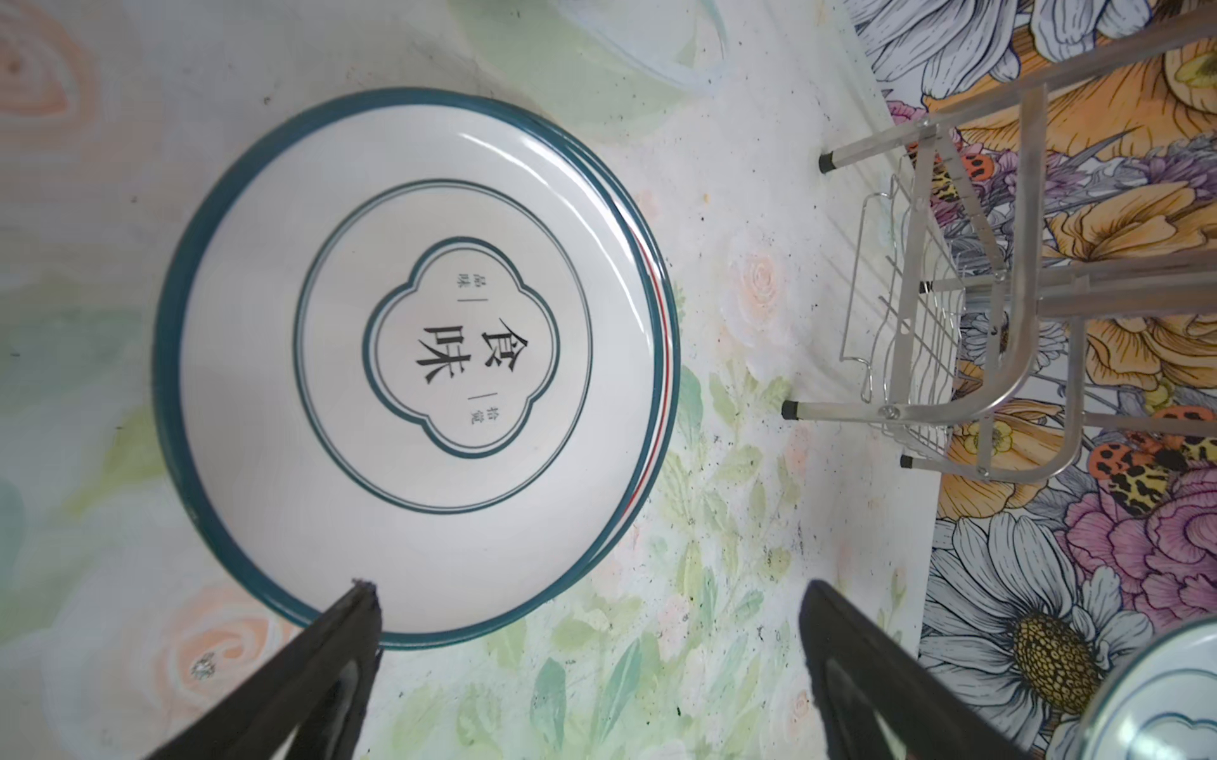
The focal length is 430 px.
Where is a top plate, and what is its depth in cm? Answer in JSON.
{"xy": [416, 362], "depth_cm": 15.6}
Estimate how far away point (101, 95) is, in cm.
12.8
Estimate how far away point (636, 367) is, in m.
0.218
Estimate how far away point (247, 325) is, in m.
0.115
